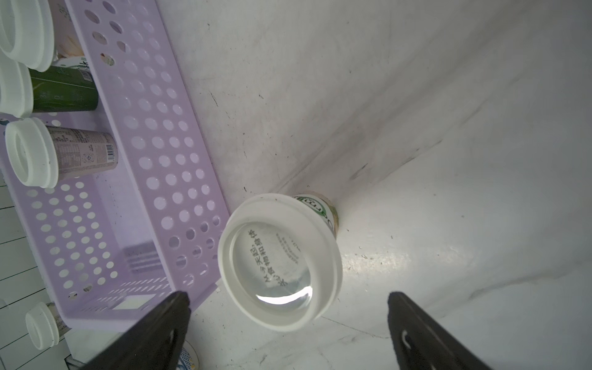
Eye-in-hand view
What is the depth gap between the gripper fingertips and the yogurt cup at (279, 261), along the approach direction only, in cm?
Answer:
~2.4 cm
